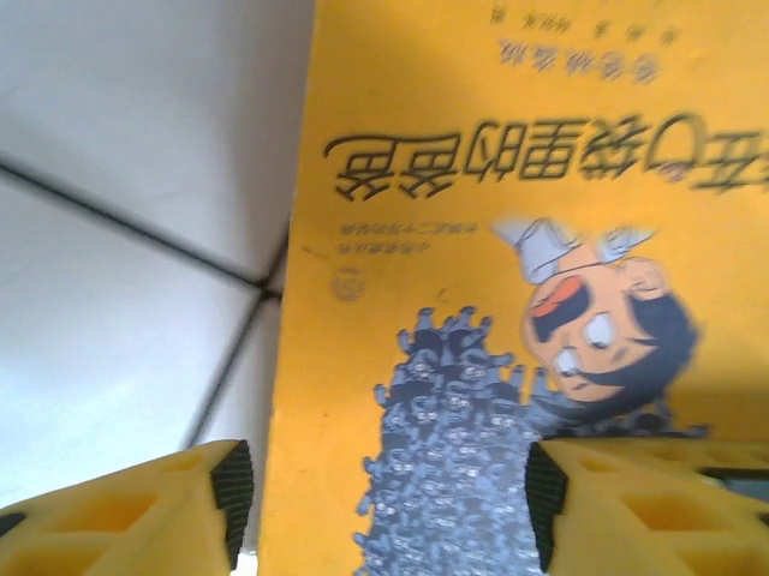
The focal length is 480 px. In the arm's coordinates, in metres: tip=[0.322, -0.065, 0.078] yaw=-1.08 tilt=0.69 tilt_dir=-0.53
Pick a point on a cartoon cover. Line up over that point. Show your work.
Cartoon cover: at (505, 240)
Spot straight below the gripper: (299, 402)
Gap right in the image ≈ 0.043 m
Gap up in the image ≈ 0.044 m
Image right, in the arm's axes = (cos(yaw), sin(yaw)) = (cos(-1.08), sin(-1.08)) = (0.471, -0.882)
Image up, in the arm's axes = (-sin(yaw), cos(yaw)) = (0.882, 0.471)
Move = gap right × image right + gap up × image up = 0.043 × (0.471, -0.882) + 0.044 × (0.882, 0.471) = (0.059, -0.017) m
Goal = tip + move = (0.322, -0.065) + (0.059, -0.017) = (0.381, -0.082) m
Distance to move = √(0.059² + (-0.017)²) = 0.061 m
Lined up before moving (within 0.02 m)? 0.061 ≥ 0.02, so no
